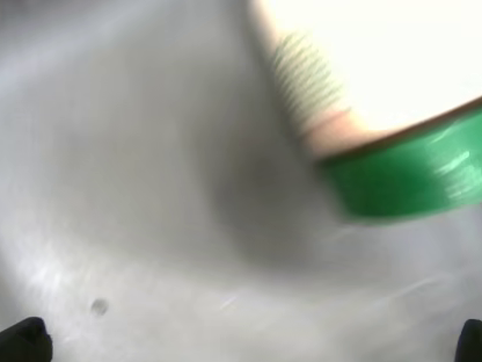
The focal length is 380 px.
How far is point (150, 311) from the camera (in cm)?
16.7
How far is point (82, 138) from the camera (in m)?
0.154
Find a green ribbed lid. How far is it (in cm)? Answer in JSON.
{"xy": [453, 163], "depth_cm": 9.8}
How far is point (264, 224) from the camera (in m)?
0.161
